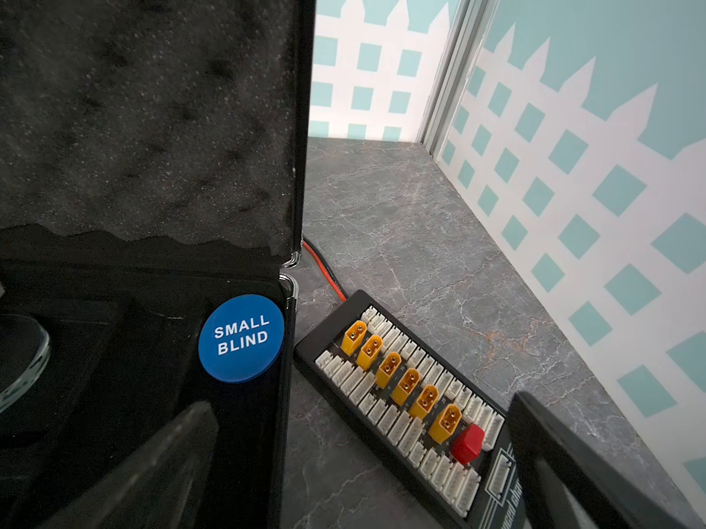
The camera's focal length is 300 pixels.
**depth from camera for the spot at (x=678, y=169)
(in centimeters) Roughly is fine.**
Its depth is about 22 cm.

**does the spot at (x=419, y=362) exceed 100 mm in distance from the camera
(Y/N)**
Y

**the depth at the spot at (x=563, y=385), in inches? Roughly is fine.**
I'd estimate 10 in.

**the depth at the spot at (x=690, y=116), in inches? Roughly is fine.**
Close to 8 in.

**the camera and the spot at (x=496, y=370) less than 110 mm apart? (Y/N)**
N

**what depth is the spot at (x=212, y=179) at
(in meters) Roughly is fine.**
Somewhere near 0.16 m.

